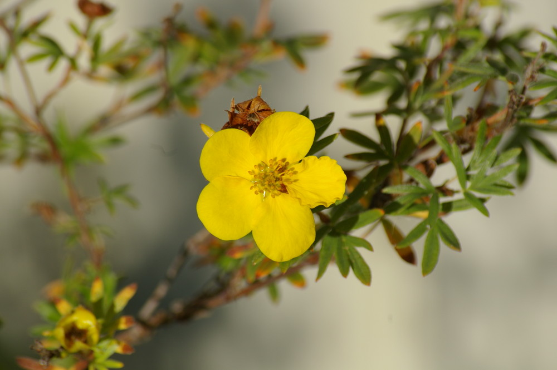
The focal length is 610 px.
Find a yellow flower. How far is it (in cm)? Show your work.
Pixel: (267, 185)
Opposite edges: (199, 217), (328, 157)
Size in pixels = sqrt((328 - 199)**2 + (217 - 157)**2) = 142 px
Actual size ~ 2.5 cm
Distance from the camera = focal length * actual size / size in pixels = 610 * 2.5 / 142 = 10.7 cm
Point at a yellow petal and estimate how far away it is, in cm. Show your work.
Pixel: (283, 228)
Opposite edges: (283, 260), (284, 194)
Size in pixels = sqrt((284 - 283)**2 + (260 - 194)**2) = 66 px
Actual size ~ 1.1 cm
Distance from the camera = focal length * actual size / size in pixels = 610 * 1.1 / 66 = 10.2 cm
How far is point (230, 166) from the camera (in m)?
0.106
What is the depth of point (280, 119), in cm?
10.1
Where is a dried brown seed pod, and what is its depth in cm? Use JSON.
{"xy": [248, 113], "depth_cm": 10.3}
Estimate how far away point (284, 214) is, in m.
0.107
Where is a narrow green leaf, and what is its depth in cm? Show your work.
Pixel: (359, 220)
Opposite edges: (335, 229), (384, 211)
Size in pixels = sqrt((384 - 335)**2 + (229 - 211)**2) = 52 px
Actual size ~ 1.0 cm
Distance from the camera = focal length * actual size / size in pixels = 610 * 1.0 / 52 = 11.7 cm
